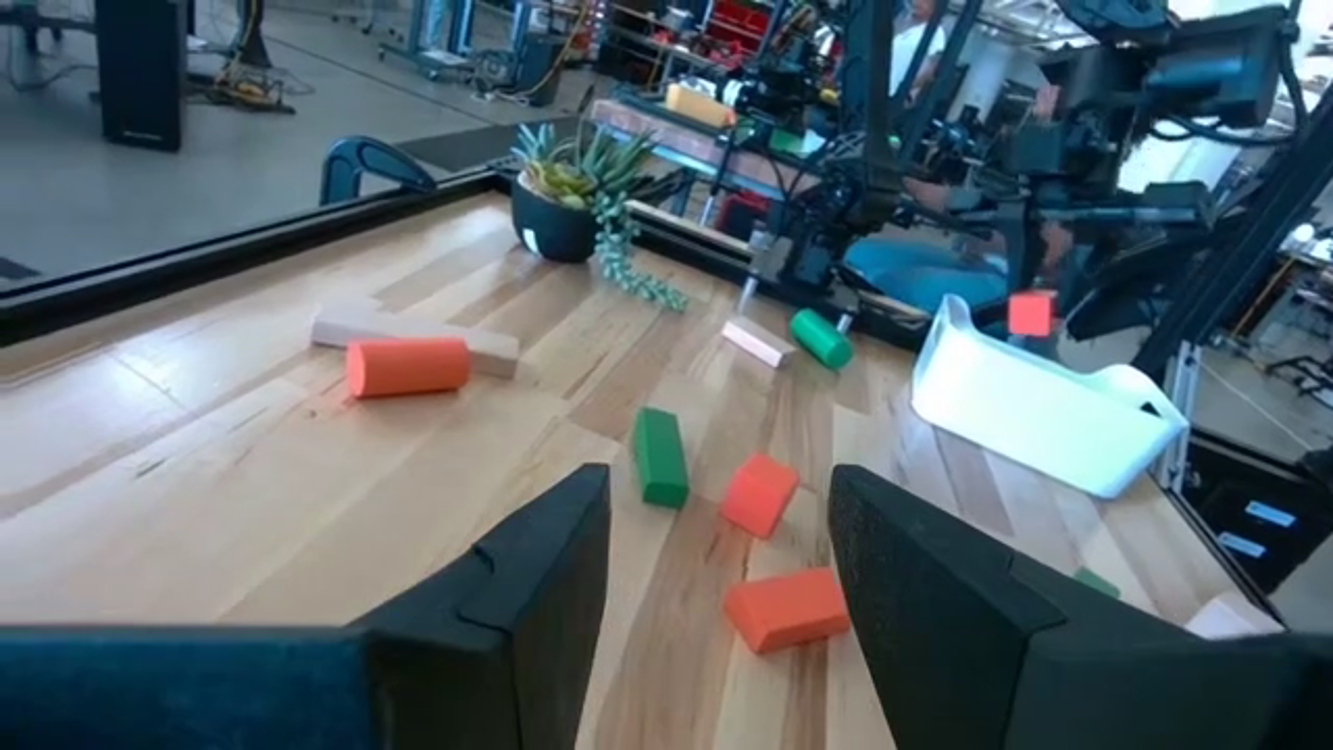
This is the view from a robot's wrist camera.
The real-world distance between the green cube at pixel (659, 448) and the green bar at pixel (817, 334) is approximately 28.8 centimetres.
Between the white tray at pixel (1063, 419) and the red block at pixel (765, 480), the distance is 31.4 centimetres.
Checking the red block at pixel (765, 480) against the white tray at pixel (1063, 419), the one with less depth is the red block.
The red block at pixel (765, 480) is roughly 3.1 centimetres across.
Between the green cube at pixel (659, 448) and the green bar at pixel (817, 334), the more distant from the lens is the green bar.
